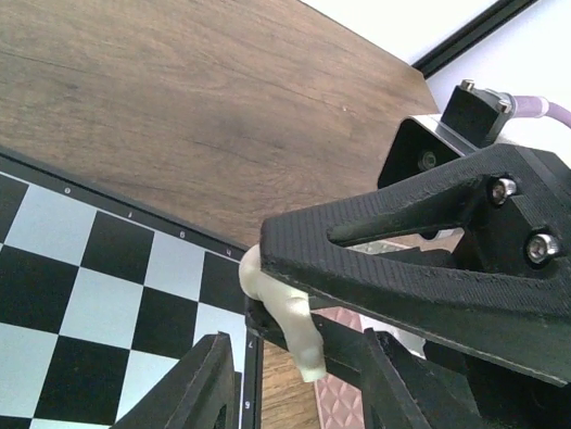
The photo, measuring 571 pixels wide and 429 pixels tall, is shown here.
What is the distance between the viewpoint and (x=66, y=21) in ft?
0.903

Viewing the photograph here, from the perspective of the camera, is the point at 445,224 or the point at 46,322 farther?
the point at 46,322

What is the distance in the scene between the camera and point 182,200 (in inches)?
10.84

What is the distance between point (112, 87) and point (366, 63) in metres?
0.410

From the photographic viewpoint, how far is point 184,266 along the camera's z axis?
23.5cm

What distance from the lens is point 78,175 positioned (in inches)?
9.25

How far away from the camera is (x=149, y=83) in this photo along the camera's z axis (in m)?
0.300

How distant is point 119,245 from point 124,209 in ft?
0.070

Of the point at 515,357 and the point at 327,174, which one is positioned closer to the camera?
the point at 515,357

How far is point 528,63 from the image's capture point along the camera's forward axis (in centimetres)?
67.5

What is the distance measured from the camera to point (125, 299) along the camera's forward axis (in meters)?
0.205

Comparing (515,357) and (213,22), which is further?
(213,22)

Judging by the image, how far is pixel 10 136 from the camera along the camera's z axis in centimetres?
21.9

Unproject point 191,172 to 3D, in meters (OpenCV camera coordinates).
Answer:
(-0.064, -0.029, 0.291)

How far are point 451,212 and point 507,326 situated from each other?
41 mm

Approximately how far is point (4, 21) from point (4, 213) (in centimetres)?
13.3

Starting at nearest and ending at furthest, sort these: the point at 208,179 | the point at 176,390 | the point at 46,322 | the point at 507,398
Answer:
1. the point at 176,390
2. the point at 507,398
3. the point at 46,322
4. the point at 208,179

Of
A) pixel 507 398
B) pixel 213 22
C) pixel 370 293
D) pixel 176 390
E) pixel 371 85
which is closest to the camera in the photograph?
pixel 176 390

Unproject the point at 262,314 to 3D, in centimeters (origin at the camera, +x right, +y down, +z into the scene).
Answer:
(-0.6, 2.6, 11.0)

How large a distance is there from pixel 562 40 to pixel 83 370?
0.769m

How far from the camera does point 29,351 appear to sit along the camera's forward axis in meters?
0.170

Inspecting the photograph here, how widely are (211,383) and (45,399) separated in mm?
127

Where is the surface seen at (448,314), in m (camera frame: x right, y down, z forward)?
(0.033, 0.020, 0.085)
